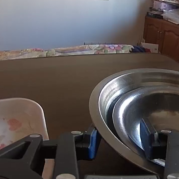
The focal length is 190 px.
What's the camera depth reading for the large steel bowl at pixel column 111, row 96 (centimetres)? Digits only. 19.0
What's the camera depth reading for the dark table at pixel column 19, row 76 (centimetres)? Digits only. 37.1
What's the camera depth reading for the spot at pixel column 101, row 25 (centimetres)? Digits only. 208.5
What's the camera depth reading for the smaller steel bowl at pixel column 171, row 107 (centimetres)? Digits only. 21.3
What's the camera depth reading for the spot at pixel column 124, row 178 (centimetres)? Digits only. 6.2
